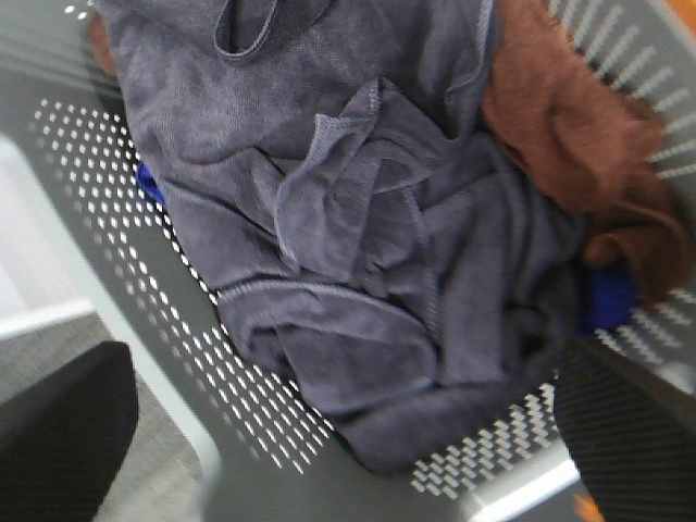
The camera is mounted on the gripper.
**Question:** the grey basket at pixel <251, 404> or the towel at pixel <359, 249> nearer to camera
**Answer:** grey basket

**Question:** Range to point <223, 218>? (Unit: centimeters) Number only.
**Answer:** 33.4

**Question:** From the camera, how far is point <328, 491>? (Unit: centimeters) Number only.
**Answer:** 27.9

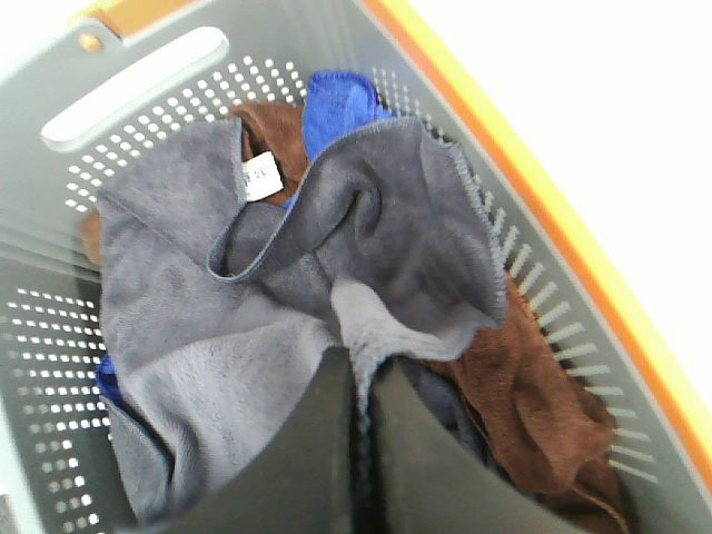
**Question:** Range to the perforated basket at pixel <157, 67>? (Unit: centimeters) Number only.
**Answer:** 30.2

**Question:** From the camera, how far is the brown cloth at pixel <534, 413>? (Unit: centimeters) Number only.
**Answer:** 28.3

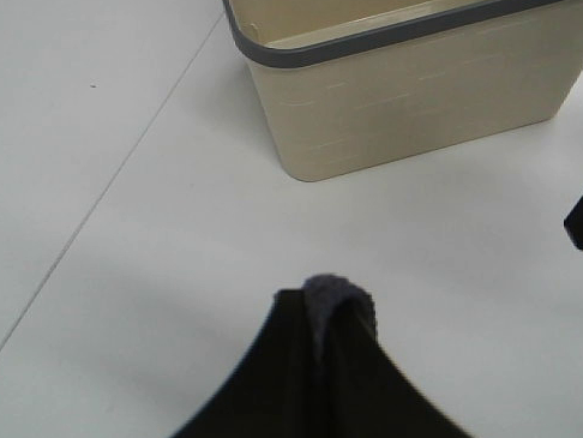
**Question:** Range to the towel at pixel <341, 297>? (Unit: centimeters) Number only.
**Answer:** 11.2

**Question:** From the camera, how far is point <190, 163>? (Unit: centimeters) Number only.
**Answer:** 65.6

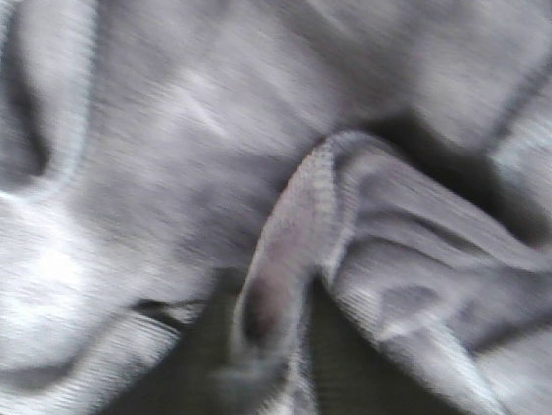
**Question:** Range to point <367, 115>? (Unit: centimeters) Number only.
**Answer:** 14.5

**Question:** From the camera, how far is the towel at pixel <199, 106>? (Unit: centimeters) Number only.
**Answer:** 15.0

